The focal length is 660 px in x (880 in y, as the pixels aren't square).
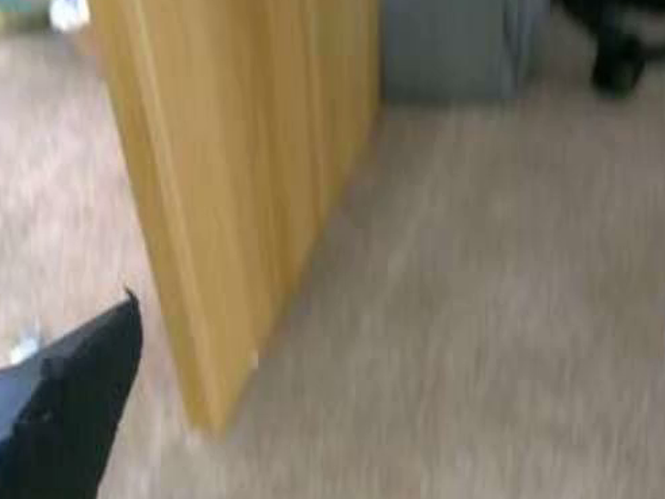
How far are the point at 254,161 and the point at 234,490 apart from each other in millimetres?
187

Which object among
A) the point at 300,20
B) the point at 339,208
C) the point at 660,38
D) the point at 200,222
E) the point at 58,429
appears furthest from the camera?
the point at 660,38

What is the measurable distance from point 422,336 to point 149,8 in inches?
11.72

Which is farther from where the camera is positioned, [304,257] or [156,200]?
[304,257]

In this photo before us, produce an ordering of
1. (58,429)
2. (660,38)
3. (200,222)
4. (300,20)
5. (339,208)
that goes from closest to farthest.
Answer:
(58,429), (200,222), (300,20), (339,208), (660,38)

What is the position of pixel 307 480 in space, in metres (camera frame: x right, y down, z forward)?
(-0.018, 0.127, 0.474)

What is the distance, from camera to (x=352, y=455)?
0.485 m

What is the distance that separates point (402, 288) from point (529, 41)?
0.305m

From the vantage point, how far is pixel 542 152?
0.712 metres

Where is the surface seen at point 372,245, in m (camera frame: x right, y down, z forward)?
(0.039, -0.002, 0.635)

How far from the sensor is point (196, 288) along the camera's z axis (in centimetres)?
45.8

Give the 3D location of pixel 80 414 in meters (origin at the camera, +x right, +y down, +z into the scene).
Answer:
(-0.038, 0.019, 0.099)

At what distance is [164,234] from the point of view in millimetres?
418

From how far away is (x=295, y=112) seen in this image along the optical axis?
57.7 centimetres

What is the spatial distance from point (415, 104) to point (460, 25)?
0.273ft

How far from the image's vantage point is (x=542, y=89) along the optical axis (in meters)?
0.790

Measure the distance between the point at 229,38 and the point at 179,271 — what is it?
12.3cm

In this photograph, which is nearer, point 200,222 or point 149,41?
point 149,41

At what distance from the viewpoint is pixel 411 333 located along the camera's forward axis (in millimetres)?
560

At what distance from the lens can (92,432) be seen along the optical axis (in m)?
0.102

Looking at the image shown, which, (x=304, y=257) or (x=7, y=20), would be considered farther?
(x=7, y=20)

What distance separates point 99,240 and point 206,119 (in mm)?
277

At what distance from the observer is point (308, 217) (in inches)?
24.84
